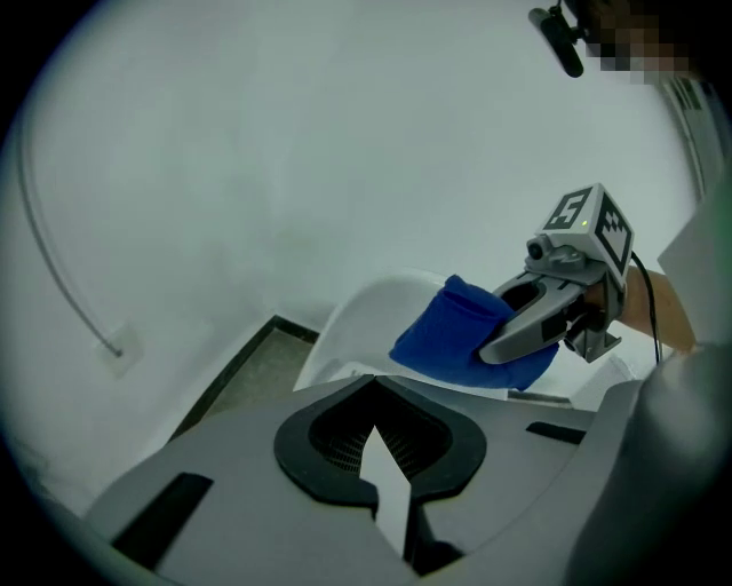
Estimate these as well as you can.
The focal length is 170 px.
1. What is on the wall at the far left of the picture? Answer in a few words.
A thin hanging cable
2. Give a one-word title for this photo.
Gripping
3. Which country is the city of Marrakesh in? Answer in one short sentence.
Marrakesh is in Morocco.
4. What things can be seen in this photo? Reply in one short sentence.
There is a handheld gripper with black-and-white markers, a folded cloth, a white chair-like object, a cable and a pale wall.
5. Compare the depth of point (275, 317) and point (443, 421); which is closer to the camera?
Point (443, 421)
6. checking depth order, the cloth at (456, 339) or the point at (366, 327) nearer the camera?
The cloth
